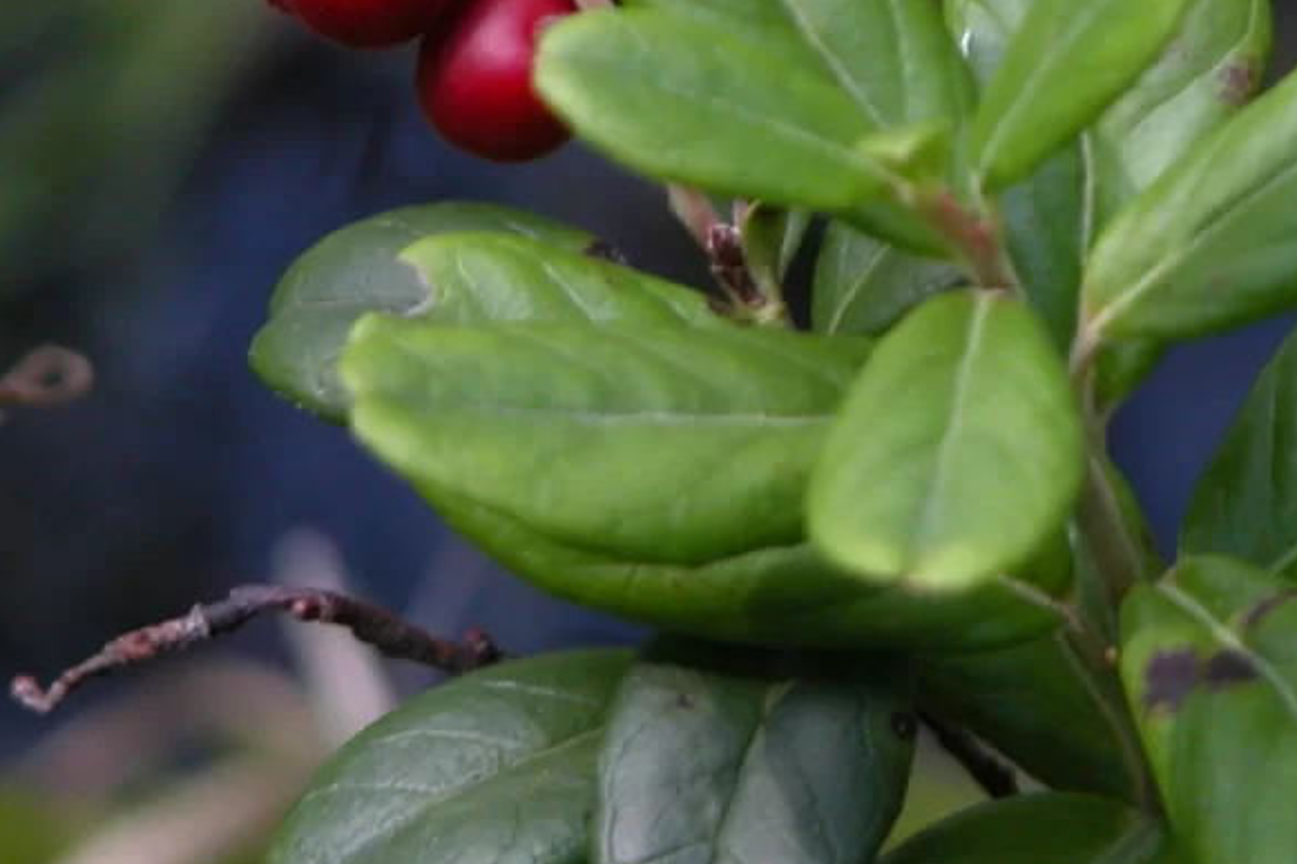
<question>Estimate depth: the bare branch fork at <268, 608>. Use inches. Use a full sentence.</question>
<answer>Looking through the camera, the bare branch fork at <268, 608> is about 6.7 inches away.</answer>
